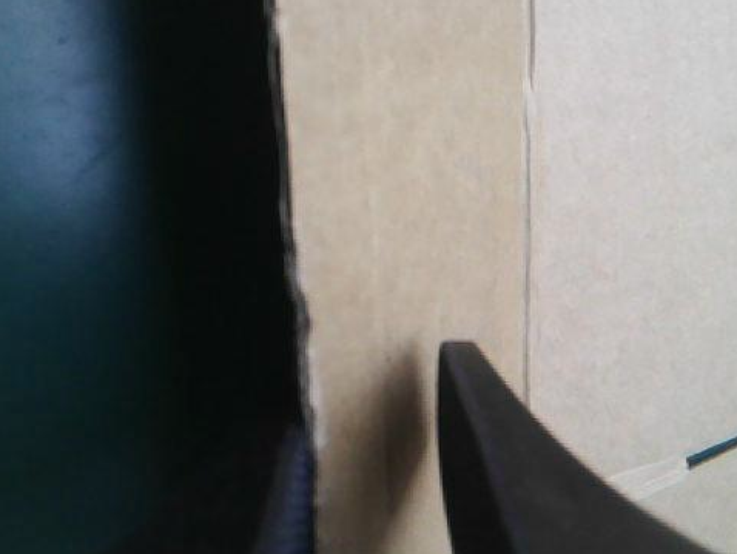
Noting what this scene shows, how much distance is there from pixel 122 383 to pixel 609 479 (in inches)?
5.45

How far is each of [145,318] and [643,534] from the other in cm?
9.7

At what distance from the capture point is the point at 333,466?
10.1 cm

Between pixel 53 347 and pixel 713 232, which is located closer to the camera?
pixel 53 347

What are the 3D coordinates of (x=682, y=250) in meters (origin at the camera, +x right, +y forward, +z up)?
(0.087, 0.211, 0.007)

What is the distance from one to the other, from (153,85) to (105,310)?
41mm

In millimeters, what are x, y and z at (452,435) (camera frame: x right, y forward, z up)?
(11, 102, -21)

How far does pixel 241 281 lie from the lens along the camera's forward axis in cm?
14.9

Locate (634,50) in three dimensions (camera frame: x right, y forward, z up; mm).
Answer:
(66, 186, 57)

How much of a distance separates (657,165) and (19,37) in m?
0.154

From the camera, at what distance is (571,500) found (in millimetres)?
76

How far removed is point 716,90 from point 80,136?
164 mm

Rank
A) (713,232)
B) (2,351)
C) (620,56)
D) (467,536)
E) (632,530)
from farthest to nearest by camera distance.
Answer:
1. (713,232)
2. (620,56)
3. (2,351)
4. (467,536)
5. (632,530)

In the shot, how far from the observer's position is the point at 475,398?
3.84 inches

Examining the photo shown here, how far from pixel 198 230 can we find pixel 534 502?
0.286ft

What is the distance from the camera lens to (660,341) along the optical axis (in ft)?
0.706

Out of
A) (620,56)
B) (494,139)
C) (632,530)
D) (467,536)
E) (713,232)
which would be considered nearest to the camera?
(632,530)

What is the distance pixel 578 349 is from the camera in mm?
200

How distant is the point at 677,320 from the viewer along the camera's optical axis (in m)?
0.217

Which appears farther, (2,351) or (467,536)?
(2,351)

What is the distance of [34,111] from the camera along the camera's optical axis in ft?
0.409

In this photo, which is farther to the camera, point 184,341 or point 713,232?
point 713,232

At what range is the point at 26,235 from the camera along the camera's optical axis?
0.423 ft
